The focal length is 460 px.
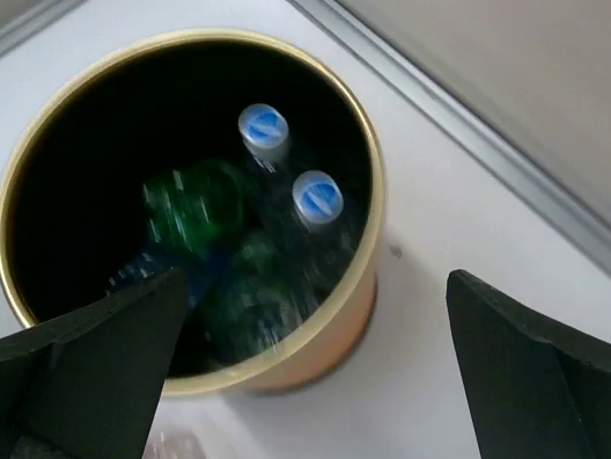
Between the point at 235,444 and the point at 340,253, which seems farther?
the point at 235,444

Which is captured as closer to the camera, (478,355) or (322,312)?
(478,355)

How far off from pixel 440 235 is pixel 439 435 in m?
0.206

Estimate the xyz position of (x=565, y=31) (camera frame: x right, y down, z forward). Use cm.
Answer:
(22.2, -16.9, 37.0)

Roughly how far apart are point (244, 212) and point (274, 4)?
0.405m

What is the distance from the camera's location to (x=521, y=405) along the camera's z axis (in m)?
0.089

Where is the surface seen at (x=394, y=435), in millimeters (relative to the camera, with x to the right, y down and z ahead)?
(87, 202, 444)

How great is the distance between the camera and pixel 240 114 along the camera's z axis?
34.0 centimetres

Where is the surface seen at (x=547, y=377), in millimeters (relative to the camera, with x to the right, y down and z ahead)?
(43, 26, 77)

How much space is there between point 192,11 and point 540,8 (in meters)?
0.468

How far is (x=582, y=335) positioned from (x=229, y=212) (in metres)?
0.303

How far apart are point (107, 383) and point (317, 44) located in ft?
1.905

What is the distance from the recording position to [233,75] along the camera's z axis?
1.017 feet

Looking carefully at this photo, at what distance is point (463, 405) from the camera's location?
446mm

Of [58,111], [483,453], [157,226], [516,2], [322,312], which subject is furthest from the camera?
[516,2]

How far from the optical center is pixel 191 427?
1.538 ft

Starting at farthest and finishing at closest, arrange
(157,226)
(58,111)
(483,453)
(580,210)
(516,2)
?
(580,210) > (516,2) > (157,226) > (58,111) > (483,453)

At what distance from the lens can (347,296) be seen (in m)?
0.228

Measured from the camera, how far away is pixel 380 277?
0.497 meters

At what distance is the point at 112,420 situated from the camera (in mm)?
106

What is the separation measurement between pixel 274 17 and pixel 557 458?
65.0 centimetres

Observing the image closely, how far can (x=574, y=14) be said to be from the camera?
35.2 cm

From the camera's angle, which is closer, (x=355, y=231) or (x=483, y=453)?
(x=483, y=453)
